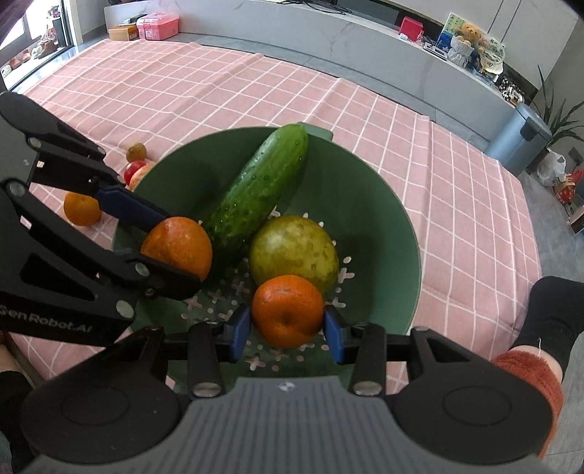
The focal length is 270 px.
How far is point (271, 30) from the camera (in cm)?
126.9
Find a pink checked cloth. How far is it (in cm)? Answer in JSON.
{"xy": [163, 96], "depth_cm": 34.0}
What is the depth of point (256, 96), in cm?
35.9
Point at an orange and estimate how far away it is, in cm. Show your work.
Location: (287, 305)
Opposite edges: (287, 275), (287, 348)
Span in pixels = 348 - 275 = 73 px
Physical span ≈ 3.9 cm
Depth = focal length × physical span / span in pixels = 270 × 3.9 / 73 = 14.4 cm
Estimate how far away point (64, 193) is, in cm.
23.6
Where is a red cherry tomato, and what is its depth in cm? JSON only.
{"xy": [132, 167], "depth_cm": 23.8}
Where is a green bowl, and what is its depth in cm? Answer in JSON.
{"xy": [339, 191], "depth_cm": 21.9}
